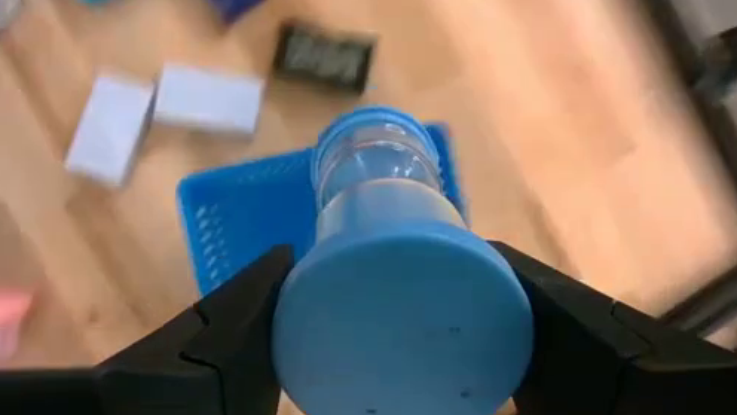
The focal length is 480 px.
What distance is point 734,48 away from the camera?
34.7cm

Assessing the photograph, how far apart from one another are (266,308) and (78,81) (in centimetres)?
29.0

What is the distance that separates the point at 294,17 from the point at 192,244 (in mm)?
166

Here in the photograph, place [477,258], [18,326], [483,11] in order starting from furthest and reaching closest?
[483,11] > [18,326] > [477,258]

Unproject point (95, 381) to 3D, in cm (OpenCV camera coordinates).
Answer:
(-2.0, 1.3, 3.5)

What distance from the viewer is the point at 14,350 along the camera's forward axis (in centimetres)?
28.5

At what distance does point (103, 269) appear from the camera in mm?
301

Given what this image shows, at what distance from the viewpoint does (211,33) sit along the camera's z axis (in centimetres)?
30.8

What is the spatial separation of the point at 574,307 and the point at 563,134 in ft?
0.998

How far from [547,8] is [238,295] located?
1.132 feet

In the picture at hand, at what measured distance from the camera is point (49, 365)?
0.297 m

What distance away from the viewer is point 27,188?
29.2 centimetres

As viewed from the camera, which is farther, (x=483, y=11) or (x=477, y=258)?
(x=483, y=11)

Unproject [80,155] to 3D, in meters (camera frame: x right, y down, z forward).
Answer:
(-0.173, -0.031, 0.283)

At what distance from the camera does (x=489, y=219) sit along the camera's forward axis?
343mm

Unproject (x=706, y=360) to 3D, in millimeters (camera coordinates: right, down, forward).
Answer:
(40, 18, 60)

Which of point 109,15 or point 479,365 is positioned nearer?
point 479,365

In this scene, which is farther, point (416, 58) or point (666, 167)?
point (666, 167)

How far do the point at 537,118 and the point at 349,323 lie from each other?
1.008ft

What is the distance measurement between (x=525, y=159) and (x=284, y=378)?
30.0cm

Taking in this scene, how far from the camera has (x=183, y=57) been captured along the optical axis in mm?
306

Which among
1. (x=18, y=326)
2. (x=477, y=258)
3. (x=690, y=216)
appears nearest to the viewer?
(x=477, y=258)

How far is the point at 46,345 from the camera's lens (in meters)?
0.297
